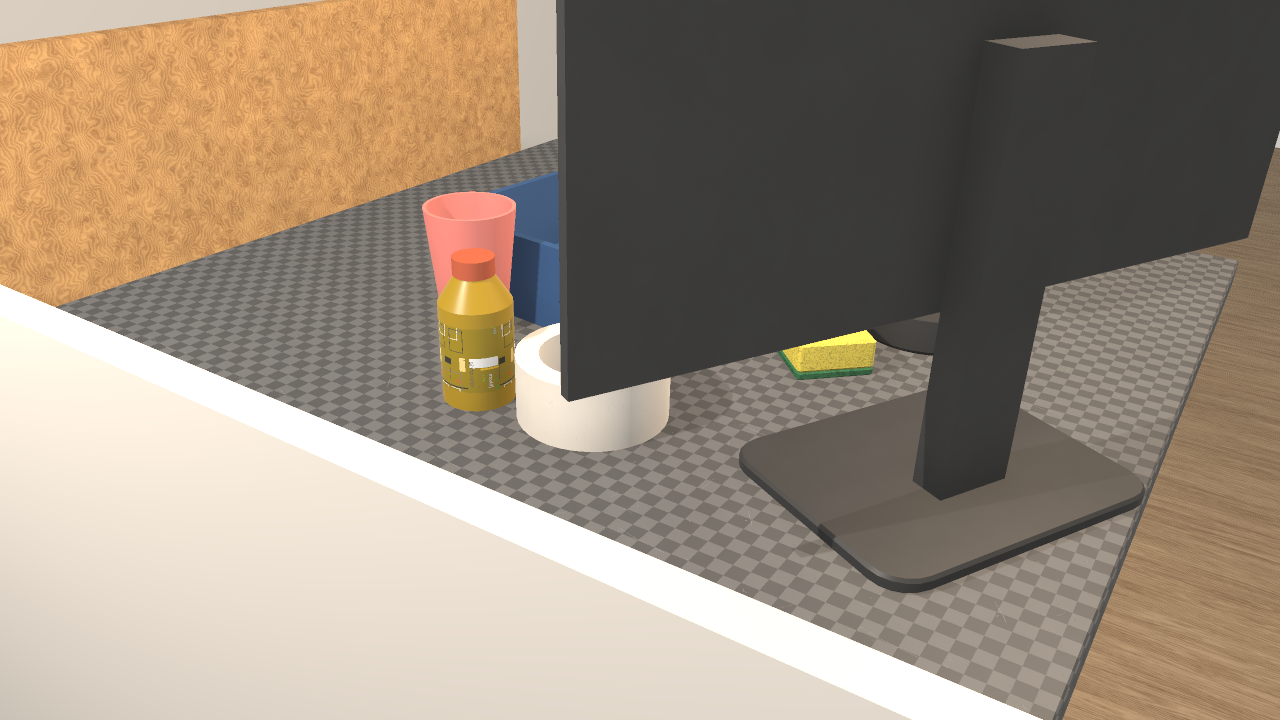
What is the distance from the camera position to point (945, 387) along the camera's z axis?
61.9 cm

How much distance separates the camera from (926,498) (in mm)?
645

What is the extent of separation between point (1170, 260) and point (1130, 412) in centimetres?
36.3

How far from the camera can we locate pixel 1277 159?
4348 mm

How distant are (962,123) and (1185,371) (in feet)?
1.317

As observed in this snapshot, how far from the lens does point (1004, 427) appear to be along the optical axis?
0.645 m

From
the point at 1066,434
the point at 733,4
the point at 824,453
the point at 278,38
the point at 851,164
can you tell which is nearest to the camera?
the point at 733,4

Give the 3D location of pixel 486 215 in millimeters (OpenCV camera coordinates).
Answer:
(-127, -119, 866)

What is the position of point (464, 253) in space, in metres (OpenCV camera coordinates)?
(-0.122, -0.074, 0.728)

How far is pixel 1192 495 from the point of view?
206.9cm

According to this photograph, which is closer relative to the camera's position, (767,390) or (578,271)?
(578,271)

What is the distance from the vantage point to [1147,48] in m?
0.609

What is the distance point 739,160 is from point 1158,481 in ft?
6.324

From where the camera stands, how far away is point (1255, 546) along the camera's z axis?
192.2cm

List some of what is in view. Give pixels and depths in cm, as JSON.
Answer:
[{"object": "monitor", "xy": [892, 214], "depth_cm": 56.2}]

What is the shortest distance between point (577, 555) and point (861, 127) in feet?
0.951

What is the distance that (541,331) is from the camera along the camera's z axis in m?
0.759

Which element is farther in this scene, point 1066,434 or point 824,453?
point 1066,434
